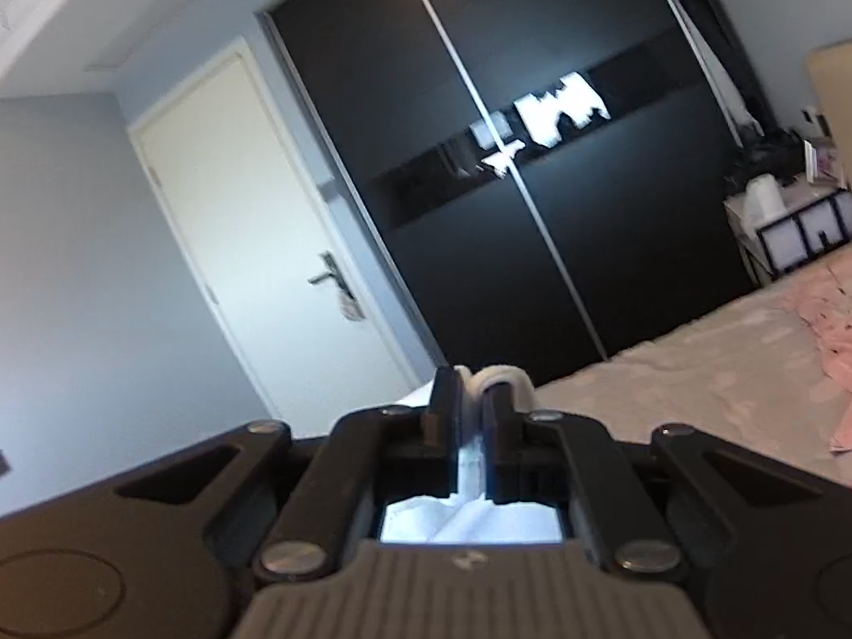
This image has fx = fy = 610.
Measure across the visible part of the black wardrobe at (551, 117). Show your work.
Physical size ≈ 163.2 cm
Endpoints: (370, 214), (690, 44)
Apparent size = √((690 − 370)² + (214 − 44)²) = 362 px
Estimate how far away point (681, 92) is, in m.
2.420
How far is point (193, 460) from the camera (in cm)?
7.4
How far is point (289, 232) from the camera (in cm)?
284.3
